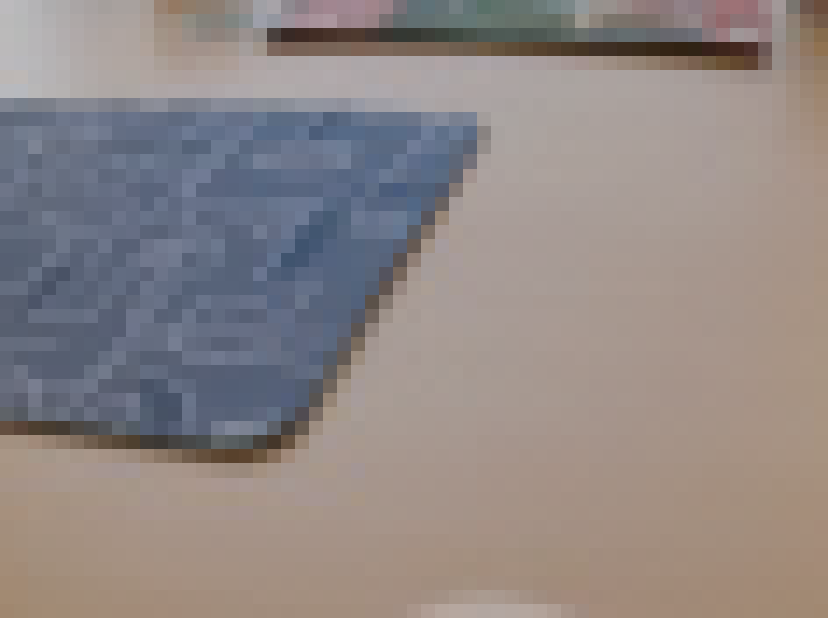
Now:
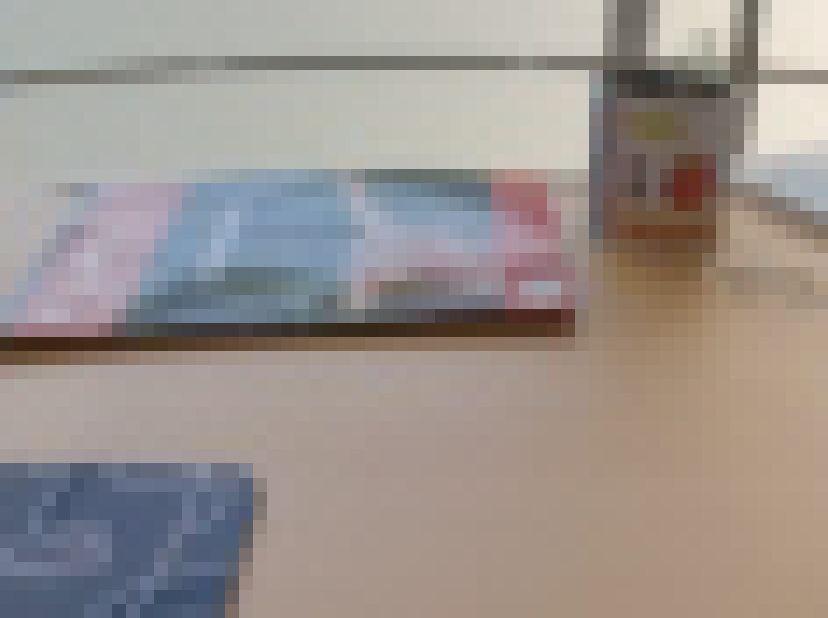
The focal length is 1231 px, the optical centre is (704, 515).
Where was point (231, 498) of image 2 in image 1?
[462, 132]
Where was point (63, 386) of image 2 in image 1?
[322, 67]
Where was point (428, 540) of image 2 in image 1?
[615, 174]
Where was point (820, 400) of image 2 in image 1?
out of view
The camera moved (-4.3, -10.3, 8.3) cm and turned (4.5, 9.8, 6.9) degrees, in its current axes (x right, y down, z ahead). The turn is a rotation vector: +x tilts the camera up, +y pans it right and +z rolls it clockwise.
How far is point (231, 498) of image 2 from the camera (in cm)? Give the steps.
Same point in image 1: (462, 132)
Lens distortion: too large to triangulate
Depth by eye ≈ 42.0 cm
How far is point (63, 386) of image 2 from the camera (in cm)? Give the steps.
Same point in image 1: (322, 67)
Lens distortion: too large to triangulate
Depth by eye ≈ 48.2 cm
